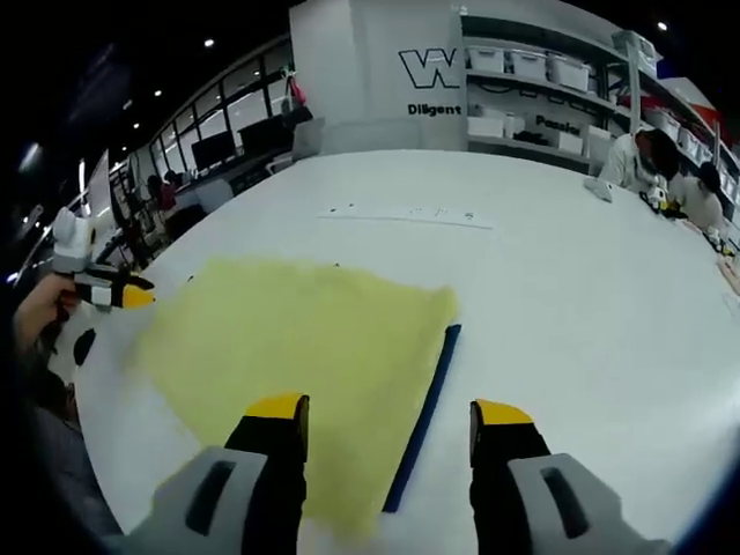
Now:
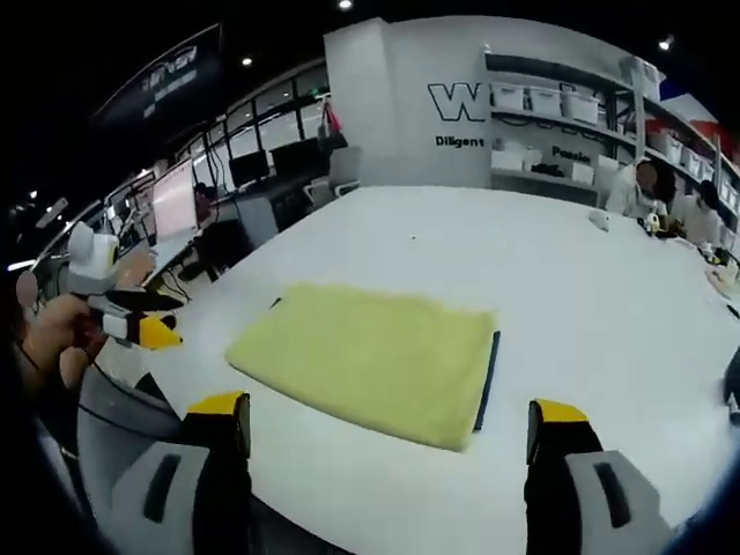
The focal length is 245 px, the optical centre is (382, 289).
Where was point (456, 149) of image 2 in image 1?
[430, 118]
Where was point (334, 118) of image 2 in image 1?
[298, 91]
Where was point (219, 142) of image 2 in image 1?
[190, 128]
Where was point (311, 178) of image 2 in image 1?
[274, 155]
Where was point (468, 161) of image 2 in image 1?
[443, 129]
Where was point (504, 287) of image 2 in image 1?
[450, 287]
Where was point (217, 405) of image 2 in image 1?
on the gripper
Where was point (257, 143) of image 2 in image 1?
[225, 125]
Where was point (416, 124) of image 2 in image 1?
[387, 92]
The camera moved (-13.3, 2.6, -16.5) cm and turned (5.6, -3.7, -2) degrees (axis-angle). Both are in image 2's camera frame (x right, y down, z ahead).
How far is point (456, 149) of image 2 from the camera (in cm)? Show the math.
Same point in image 1: (430, 118)
Lens distortion: too large to triangulate
Depth by eye ≈ 222.0 cm
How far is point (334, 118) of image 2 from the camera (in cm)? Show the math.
Same point in image 1: (298, 91)
Lens distortion: too large to triangulate
Depth by eye ≈ 213.6 cm
